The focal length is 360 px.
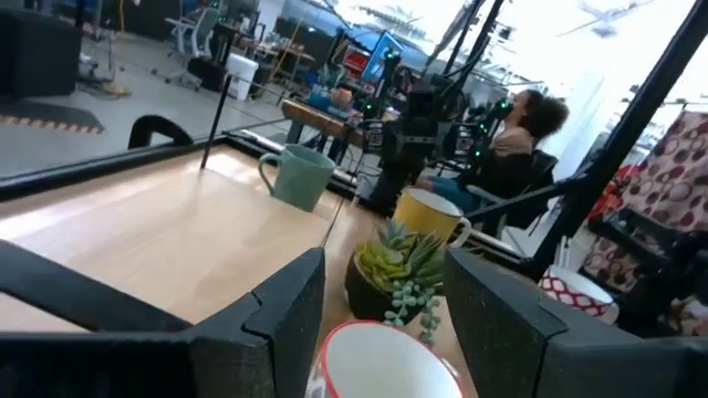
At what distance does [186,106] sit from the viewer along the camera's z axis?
157.56 inches

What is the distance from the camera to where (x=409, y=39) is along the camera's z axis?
4.194 meters

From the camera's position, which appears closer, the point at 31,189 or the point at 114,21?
the point at 31,189

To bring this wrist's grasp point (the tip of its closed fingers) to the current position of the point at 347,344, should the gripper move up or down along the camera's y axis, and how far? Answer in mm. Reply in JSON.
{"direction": "down", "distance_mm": 64}

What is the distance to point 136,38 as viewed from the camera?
15.865 feet

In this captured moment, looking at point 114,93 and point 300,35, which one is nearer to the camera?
point 114,93

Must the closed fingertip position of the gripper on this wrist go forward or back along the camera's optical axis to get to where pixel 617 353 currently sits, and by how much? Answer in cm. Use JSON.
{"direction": "back", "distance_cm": 6.4}

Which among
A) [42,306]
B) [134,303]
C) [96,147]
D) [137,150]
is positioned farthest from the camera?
[96,147]

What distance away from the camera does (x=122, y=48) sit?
4.624 m

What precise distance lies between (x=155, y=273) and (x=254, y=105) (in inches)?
189.24

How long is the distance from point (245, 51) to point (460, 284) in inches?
210.33

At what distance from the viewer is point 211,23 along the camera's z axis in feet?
15.205

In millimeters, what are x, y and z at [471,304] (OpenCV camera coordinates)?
(28, 25, 86)

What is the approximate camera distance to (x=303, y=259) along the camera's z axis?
0.095 meters

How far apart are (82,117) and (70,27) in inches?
30.73

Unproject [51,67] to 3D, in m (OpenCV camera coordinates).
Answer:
(-2.379, -1.048, 2.761)

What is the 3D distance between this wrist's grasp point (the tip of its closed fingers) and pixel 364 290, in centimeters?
27.2

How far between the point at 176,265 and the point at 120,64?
5.023 meters

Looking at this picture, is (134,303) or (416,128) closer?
(134,303)

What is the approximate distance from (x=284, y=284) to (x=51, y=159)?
2623mm

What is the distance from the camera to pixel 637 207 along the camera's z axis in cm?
252.2

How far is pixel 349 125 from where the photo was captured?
170.1 cm

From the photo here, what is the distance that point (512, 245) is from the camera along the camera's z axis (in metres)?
0.810

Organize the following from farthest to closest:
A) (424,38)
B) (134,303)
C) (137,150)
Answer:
(424,38)
(137,150)
(134,303)

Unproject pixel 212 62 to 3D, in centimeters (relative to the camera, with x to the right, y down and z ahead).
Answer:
(-188.7, -183.8, 467.4)

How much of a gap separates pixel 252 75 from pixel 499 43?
3114mm

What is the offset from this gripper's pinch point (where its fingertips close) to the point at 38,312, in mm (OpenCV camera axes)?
(-201, 47, 103)
